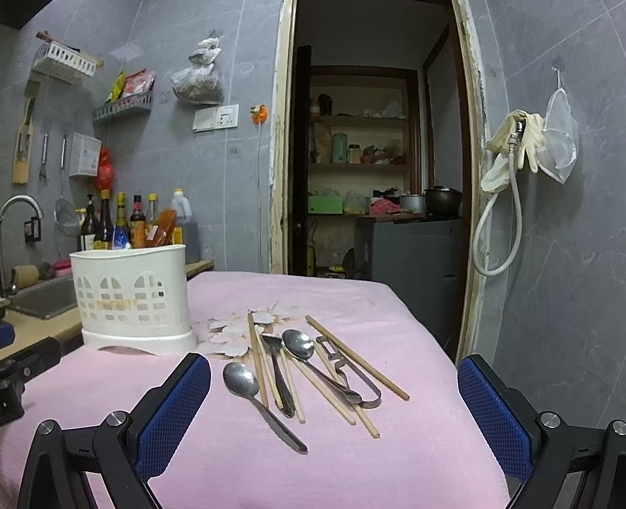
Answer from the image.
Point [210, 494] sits 0.128 m from the camera.
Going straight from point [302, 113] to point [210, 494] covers 1.864 m.
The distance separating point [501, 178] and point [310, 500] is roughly 0.941 m.
